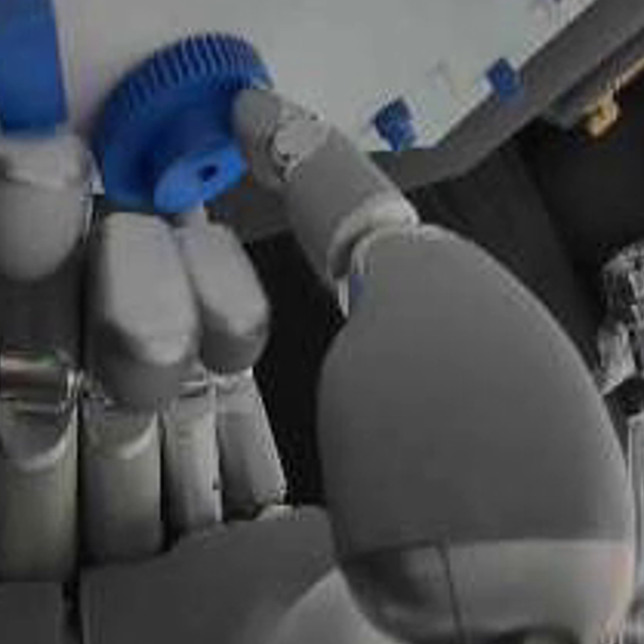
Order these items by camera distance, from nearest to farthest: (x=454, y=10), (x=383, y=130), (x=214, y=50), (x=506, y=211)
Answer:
(x=214, y=50) → (x=454, y=10) → (x=383, y=130) → (x=506, y=211)

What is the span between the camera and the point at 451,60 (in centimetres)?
20.9

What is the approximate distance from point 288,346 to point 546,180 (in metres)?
2.614

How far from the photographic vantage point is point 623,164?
2234mm

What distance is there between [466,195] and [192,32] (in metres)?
1.596

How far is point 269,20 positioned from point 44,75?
0.076 m

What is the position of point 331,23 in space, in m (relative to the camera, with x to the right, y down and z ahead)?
(0.004, -0.080, 0.125)

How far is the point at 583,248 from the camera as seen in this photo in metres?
2.558

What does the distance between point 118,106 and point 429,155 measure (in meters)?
0.387

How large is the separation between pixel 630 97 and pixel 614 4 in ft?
8.496

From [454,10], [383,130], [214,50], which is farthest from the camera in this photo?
[383,130]

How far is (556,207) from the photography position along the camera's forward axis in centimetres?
260.5

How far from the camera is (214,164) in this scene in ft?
0.390

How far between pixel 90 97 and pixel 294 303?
0.650m

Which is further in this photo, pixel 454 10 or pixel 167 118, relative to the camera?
pixel 454 10

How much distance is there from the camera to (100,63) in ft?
0.277

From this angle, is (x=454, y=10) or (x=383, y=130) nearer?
(x=454, y=10)

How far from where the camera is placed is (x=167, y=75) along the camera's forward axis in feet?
0.308

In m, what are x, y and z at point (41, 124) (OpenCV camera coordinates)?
(-0.047, -0.026, 0.056)

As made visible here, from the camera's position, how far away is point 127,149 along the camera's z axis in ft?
0.341

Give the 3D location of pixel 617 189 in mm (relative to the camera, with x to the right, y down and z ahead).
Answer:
(1966, -651, 2307)

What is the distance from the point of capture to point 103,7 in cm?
7.1

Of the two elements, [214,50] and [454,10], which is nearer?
[214,50]
